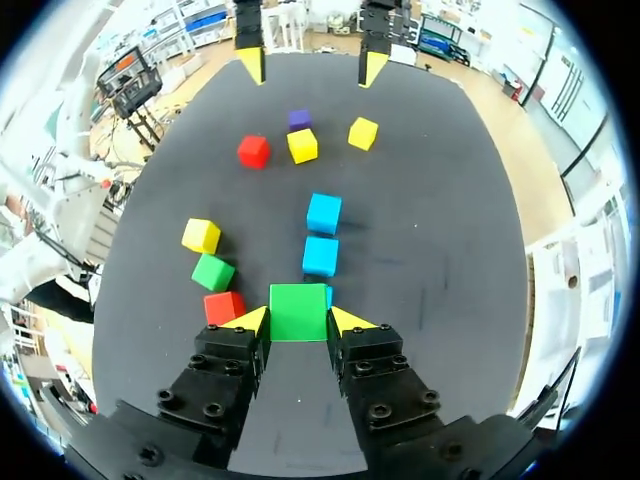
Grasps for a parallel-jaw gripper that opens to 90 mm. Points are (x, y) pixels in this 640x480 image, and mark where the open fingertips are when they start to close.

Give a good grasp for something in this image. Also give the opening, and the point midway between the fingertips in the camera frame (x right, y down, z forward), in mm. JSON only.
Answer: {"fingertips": [[295, 256], [345, 263]], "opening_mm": 52, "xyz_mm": [15, 28, 213]}

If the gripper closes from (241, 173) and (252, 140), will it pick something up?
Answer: Yes

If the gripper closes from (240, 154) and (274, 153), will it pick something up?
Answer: Yes

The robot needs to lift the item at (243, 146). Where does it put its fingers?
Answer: [[227, 168], [284, 144]]

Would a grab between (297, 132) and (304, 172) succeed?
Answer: Yes

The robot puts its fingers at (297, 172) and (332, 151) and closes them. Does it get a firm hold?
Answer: No

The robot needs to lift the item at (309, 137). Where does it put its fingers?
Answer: [[284, 155], [321, 145]]

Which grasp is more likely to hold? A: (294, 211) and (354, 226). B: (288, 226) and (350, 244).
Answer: A

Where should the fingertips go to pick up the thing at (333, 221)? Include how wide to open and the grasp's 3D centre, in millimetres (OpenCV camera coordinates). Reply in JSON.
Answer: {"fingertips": [[300, 214], [347, 222]], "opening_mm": 52, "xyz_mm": [20, -16, 230]}

